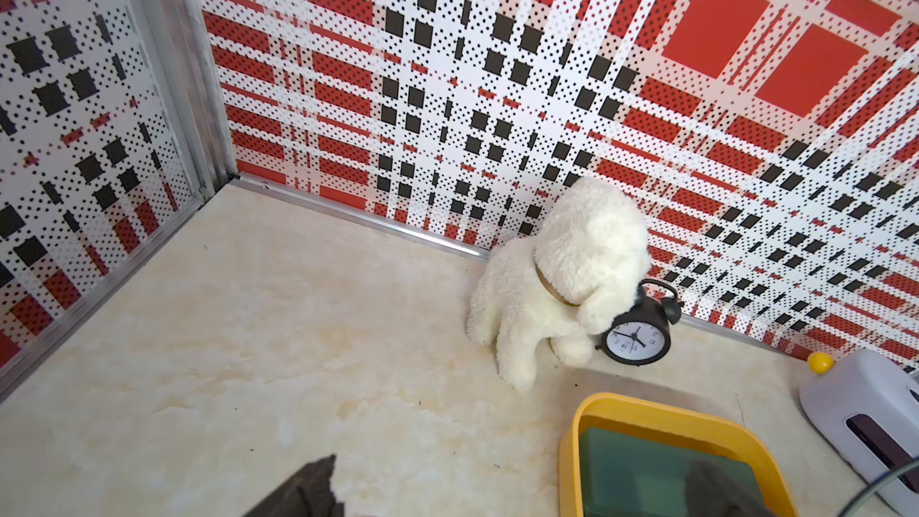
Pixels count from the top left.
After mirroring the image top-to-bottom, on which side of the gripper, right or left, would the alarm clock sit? right
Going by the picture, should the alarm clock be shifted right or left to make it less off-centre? left
